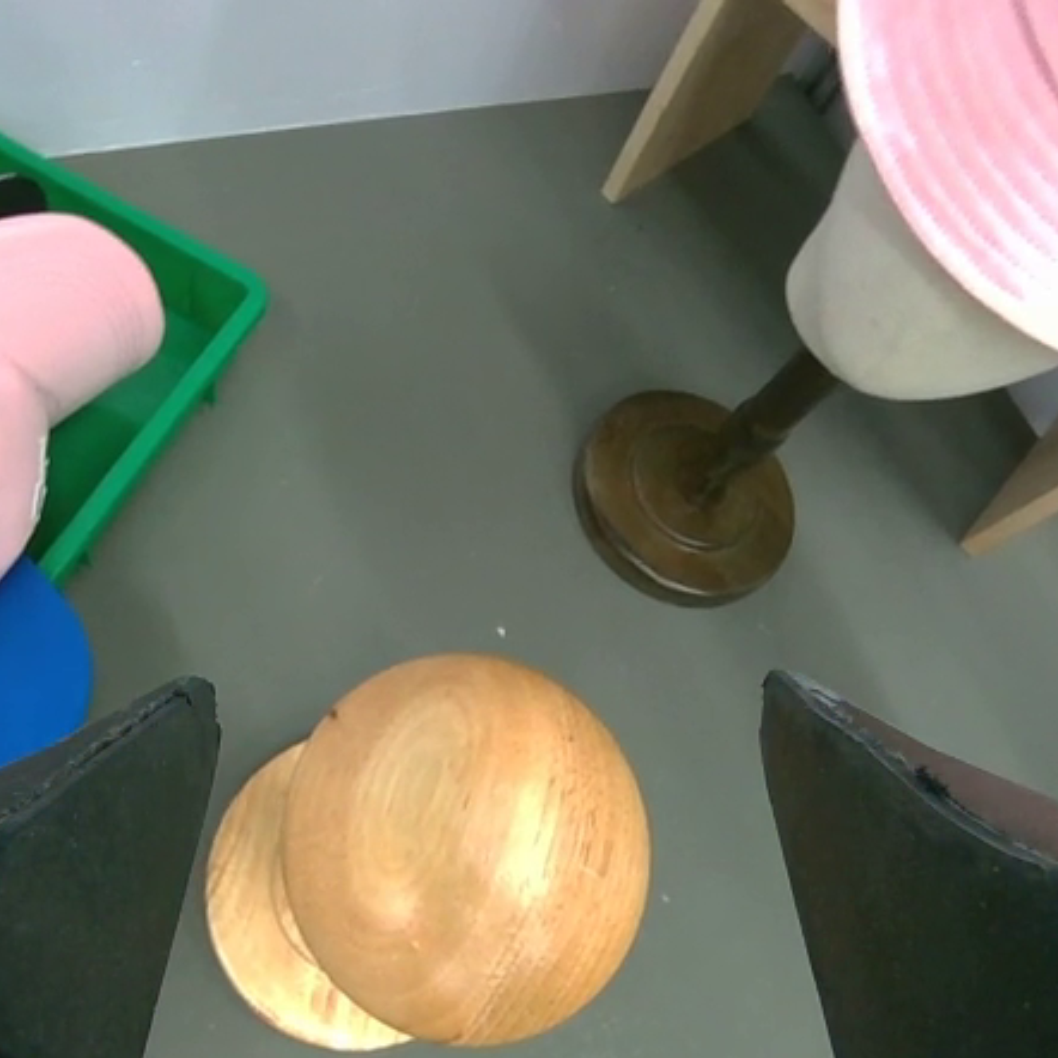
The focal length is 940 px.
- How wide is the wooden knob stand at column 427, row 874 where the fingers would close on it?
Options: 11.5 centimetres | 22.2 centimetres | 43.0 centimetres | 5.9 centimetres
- 11.5 centimetres
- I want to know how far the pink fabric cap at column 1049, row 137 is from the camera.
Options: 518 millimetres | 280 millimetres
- 280 millimetres
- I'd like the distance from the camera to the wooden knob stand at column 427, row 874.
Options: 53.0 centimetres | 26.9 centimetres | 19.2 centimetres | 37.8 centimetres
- 26.9 centimetres
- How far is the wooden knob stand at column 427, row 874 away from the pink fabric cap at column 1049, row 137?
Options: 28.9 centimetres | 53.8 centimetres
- 28.9 centimetres
